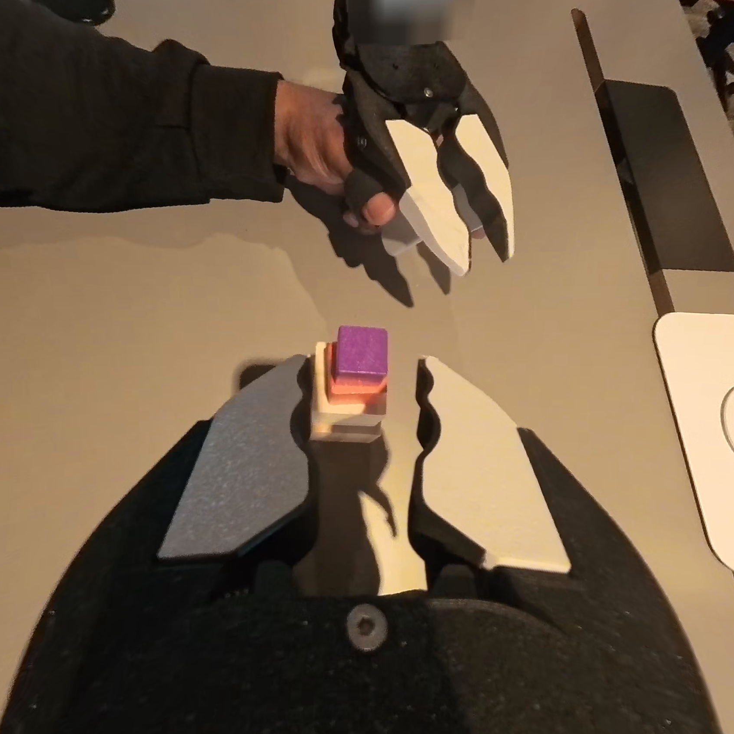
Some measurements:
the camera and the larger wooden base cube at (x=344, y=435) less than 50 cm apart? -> Yep
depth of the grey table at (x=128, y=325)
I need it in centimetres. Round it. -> Roughly 26 cm
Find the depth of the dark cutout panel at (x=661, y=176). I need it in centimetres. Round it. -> Roughly 40 cm
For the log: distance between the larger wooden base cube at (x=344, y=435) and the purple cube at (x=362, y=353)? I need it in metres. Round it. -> Roughly 0.09 m
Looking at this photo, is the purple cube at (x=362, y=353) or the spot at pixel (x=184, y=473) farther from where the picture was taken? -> The purple cube at (x=362, y=353)
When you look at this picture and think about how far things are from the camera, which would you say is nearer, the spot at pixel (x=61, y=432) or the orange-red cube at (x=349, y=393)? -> The orange-red cube at (x=349, y=393)
